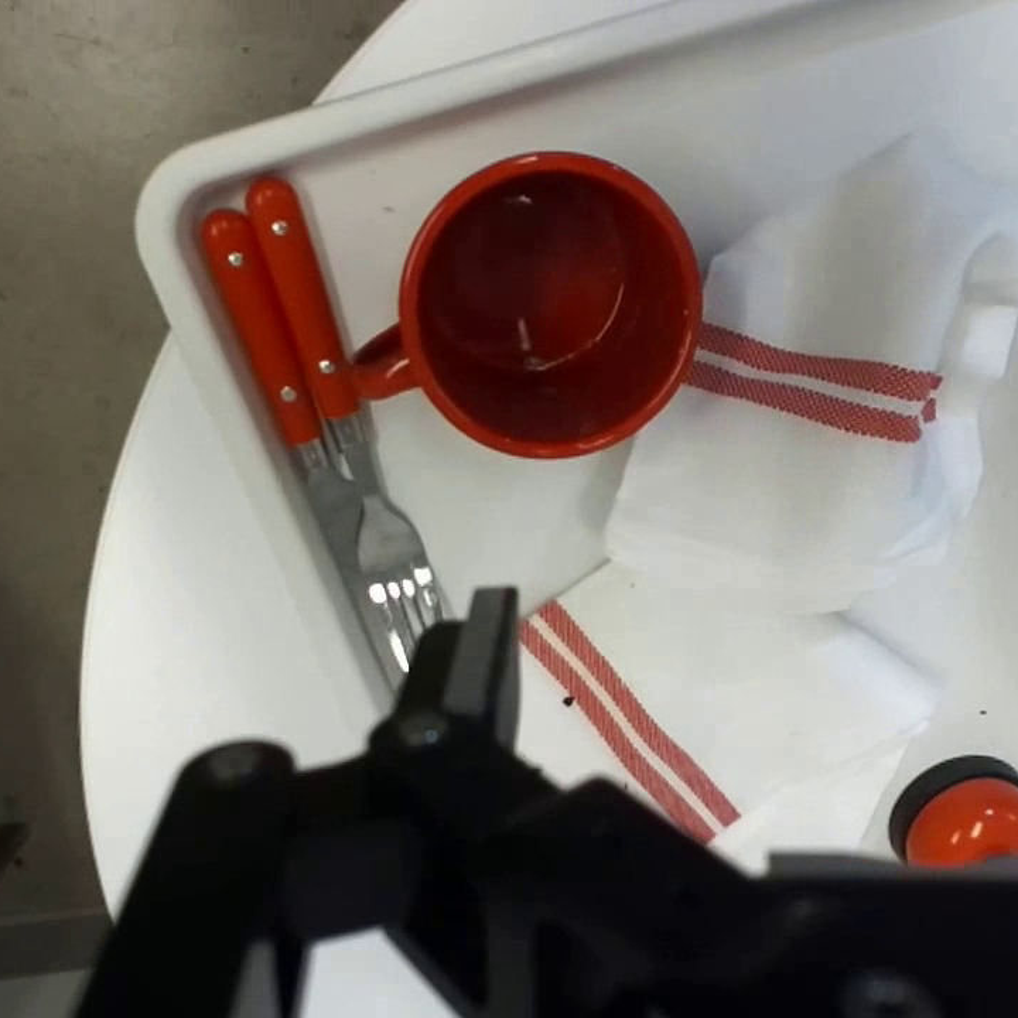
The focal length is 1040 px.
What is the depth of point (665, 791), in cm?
46.4
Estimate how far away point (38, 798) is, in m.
1.343
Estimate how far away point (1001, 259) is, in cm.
33.2
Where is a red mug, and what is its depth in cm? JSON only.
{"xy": [549, 306], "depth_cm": 37.1}
